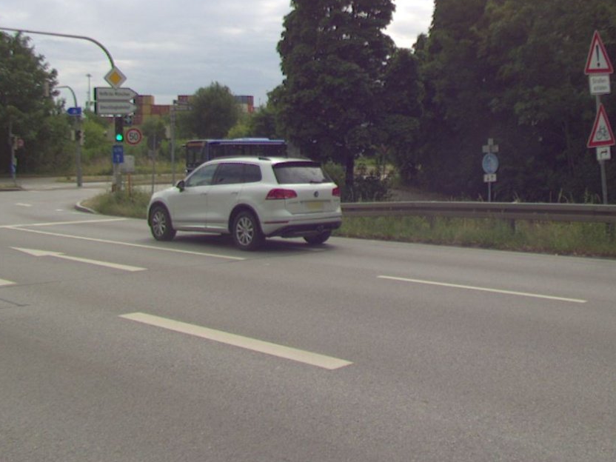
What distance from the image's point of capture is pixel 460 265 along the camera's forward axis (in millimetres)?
11221

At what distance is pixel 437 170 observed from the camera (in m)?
35.9

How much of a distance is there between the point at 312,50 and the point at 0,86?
114ft

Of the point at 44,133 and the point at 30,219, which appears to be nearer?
the point at 30,219

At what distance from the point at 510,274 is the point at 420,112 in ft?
65.5

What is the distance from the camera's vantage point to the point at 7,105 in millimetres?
54312

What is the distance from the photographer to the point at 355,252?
13229 millimetres

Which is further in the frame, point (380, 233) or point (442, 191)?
point (442, 191)

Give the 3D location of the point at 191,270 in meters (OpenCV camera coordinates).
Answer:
(-1.70, 0.55, 11.15)

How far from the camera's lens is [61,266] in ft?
39.2

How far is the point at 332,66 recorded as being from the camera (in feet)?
87.4

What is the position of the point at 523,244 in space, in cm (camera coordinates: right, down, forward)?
(385, 24, 1303)

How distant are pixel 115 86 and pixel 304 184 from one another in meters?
15.2

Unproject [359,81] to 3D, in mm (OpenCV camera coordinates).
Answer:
(1876, -5239, 26262)

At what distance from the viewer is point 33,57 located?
182 ft

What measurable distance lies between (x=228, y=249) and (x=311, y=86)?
47.0 ft

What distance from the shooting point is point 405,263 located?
11.6 m

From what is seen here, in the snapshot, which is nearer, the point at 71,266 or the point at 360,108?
the point at 71,266

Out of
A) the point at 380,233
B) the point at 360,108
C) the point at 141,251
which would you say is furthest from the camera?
the point at 360,108

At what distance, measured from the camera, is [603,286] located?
8.88 m

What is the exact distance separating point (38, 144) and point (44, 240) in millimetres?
43726

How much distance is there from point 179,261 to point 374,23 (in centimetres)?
1775

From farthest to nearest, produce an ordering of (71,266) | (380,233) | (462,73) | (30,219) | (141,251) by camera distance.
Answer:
(462,73) → (30,219) → (141,251) → (380,233) → (71,266)
